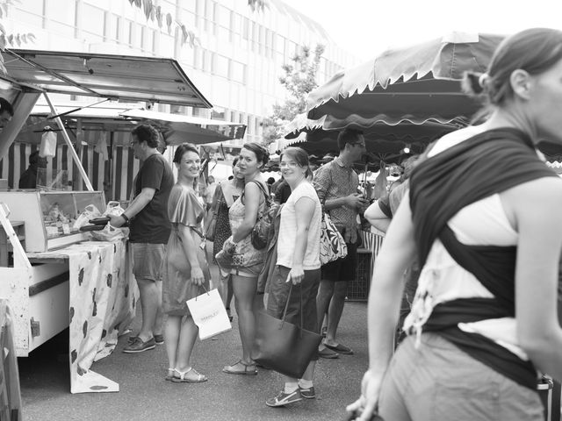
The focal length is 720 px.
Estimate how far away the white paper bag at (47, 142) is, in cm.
865.6
